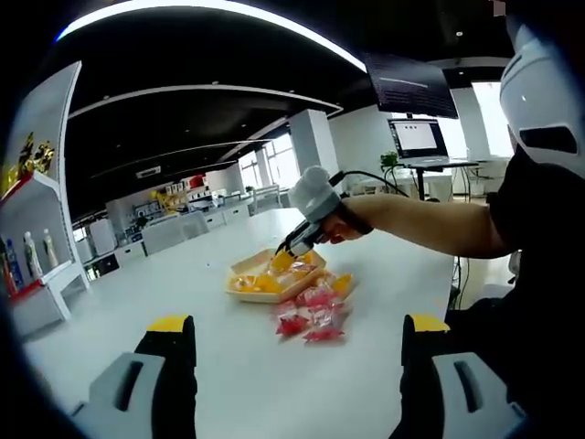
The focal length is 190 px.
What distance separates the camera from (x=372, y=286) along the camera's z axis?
11.42 inches

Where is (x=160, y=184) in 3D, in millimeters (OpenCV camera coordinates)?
(-4895, -1369, 5464)

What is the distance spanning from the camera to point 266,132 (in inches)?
196.65

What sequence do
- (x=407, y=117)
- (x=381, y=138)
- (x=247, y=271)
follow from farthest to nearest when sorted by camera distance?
1. (x=381, y=138)
2. (x=407, y=117)
3. (x=247, y=271)

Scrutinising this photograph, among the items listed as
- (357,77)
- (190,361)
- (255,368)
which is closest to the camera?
(190,361)

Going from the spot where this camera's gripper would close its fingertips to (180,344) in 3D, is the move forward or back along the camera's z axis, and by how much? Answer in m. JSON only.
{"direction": "back", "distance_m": 0.060}

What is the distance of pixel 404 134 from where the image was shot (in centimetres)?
79.7

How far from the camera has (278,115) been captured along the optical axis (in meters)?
4.28

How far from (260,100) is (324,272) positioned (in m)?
3.94

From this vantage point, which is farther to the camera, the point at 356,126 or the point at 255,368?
the point at 356,126

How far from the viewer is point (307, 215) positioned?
1.013 feet

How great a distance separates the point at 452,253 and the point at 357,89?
14.934 feet

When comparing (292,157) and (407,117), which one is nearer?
(407,117)

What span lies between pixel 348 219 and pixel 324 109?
16.343 ft

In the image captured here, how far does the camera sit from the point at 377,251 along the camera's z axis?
16.05 inches

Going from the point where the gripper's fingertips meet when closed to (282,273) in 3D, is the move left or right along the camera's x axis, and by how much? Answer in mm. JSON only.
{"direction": "left", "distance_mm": 24}

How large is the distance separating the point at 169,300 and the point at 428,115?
1259mm

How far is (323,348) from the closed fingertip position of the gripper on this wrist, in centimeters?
12.5

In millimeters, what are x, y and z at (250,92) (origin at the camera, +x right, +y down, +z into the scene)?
(-867, -2364, 2857)

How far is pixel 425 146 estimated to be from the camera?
0.79 metres

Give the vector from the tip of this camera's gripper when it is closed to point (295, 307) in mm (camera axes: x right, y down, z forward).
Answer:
(-2, 76, 146)

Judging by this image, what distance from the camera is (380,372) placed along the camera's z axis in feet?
0.45

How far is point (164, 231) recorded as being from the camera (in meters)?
0.96

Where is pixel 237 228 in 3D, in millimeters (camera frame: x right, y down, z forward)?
(-340, 29, 1033)

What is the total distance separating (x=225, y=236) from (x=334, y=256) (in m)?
0.63

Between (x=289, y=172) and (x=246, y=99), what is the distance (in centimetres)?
249.9

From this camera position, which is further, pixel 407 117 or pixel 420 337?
pixel 407 117
